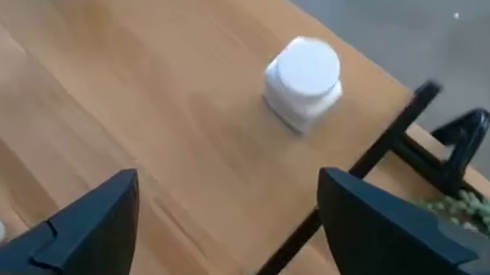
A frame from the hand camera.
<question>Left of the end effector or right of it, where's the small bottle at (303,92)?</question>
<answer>right</answer>
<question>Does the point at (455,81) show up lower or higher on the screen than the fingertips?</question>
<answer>higher</answer>
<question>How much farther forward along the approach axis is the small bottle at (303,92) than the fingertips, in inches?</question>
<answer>5.6</answer>
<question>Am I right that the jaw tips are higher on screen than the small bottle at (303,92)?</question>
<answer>no</answer>
